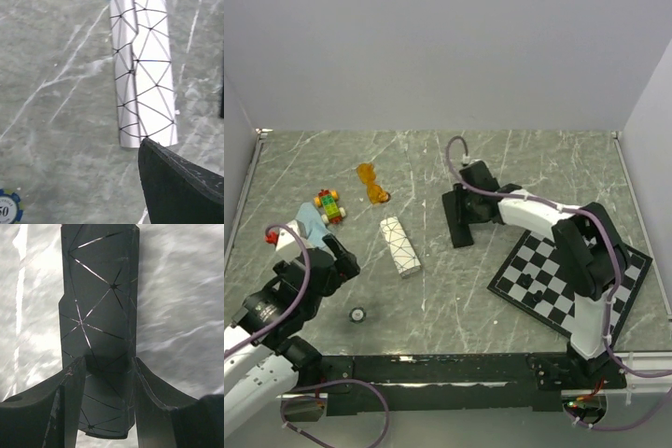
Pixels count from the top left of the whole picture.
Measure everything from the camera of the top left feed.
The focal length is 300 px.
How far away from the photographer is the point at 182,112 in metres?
0.382

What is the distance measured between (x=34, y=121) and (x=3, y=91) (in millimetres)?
42

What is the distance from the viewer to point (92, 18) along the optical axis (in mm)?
319

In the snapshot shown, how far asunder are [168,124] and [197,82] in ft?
0.344

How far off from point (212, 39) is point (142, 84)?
166 millimetres

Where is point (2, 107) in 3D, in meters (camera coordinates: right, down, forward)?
(-0.102, -0.004, 0.265)

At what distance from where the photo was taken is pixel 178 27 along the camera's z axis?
15.14 inches

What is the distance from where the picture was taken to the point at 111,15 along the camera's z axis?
0.328m

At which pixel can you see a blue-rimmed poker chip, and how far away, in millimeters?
(1, 211), 260 millimeters

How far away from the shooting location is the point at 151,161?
0.133 meters

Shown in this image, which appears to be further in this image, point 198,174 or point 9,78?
point 9,78

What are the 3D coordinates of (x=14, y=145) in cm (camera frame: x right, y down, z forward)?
(-9.2, 3.2, 27.0)

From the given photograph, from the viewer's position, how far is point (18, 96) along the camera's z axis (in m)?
0.274

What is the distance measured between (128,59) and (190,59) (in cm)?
11.7

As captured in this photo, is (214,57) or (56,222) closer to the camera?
(56,222)

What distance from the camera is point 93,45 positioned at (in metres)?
0.319

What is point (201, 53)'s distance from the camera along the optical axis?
0.404 m

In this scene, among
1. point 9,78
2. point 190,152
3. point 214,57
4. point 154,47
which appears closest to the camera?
point 9,78
